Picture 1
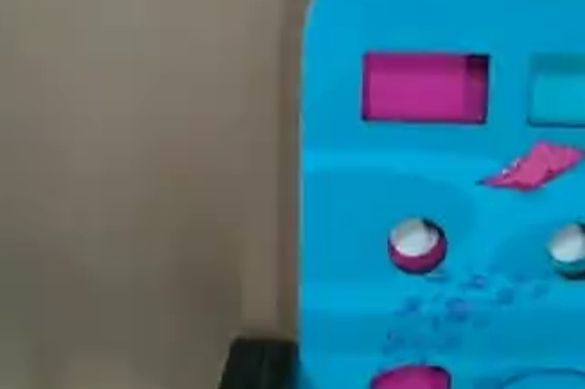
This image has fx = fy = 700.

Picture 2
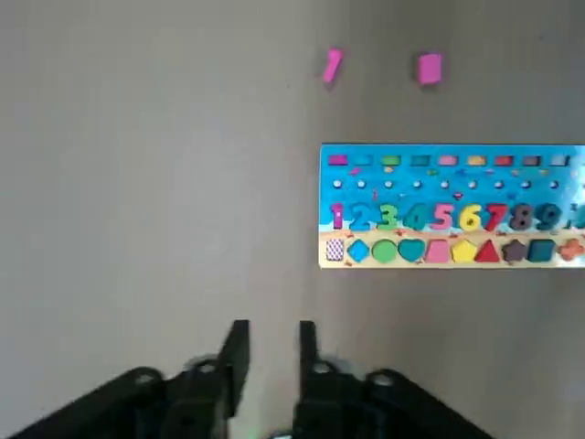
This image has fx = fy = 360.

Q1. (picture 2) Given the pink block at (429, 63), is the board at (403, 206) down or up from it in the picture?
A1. down

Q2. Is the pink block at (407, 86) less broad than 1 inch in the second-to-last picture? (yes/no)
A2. yes

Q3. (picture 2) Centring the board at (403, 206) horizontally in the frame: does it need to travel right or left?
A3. left

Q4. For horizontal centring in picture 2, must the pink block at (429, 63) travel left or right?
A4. left

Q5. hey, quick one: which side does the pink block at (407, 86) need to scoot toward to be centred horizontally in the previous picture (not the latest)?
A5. left

